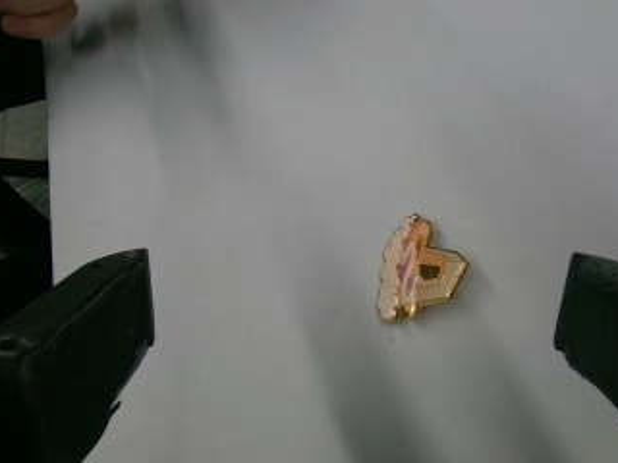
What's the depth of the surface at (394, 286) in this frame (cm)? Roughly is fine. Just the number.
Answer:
14
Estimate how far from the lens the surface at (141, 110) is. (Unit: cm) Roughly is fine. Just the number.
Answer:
24
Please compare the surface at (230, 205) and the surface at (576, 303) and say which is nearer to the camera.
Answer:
surface at (576, 303)
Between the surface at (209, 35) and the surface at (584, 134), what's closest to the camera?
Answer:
surface at (584, 134)
